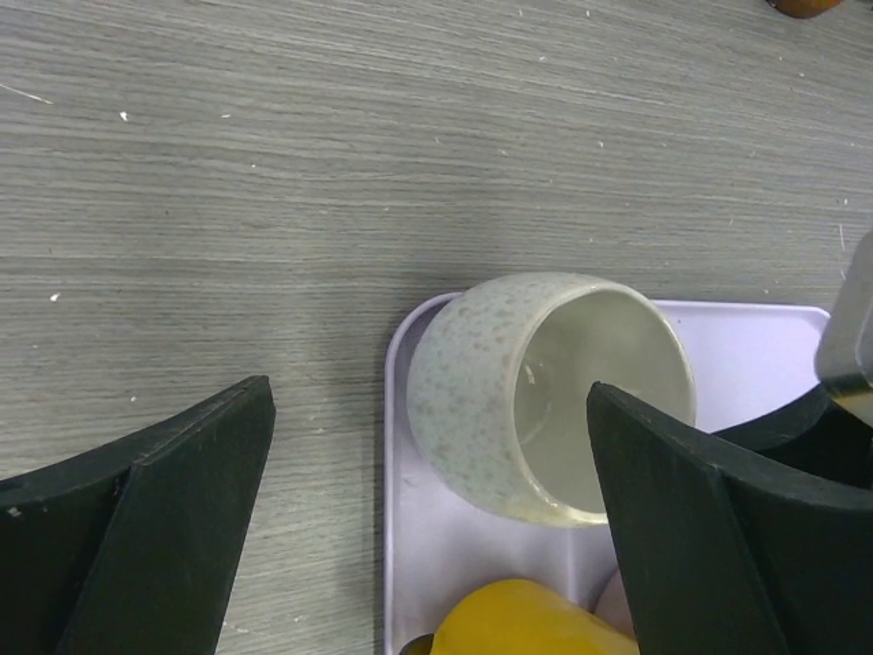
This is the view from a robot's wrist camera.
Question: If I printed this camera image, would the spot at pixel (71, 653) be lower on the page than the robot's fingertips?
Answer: yes

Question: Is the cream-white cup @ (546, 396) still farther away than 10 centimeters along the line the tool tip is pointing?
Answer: no

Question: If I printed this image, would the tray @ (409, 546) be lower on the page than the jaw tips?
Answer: yes

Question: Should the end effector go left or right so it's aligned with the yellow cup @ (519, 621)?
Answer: right

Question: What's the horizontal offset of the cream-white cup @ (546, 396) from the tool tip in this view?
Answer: right by 5.2 centimeters

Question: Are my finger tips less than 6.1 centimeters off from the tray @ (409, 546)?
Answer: no

